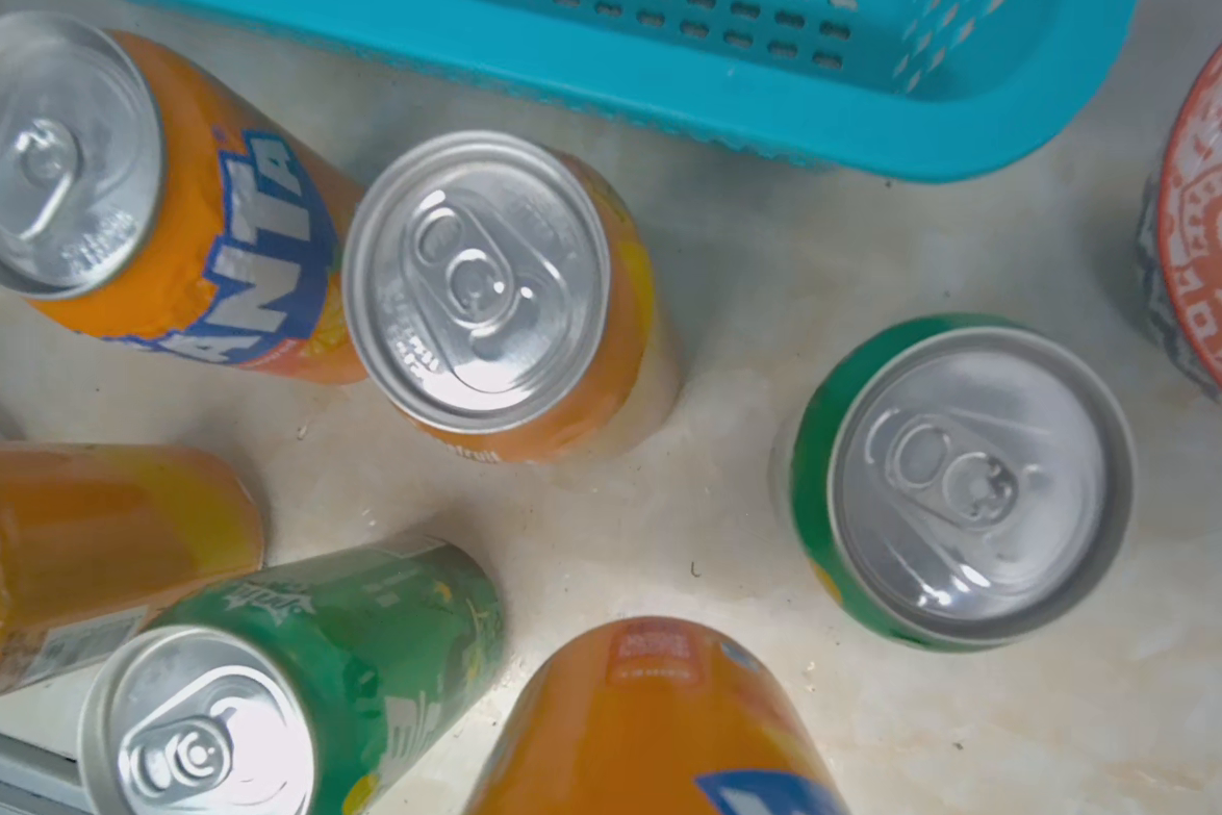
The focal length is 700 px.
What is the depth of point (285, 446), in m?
0.265
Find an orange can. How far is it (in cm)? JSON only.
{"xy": [127, 198], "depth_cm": 14.3}
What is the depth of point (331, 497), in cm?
26.4
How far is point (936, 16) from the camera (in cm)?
19.3
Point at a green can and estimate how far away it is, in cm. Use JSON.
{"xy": [287, 688], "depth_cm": 14.9}
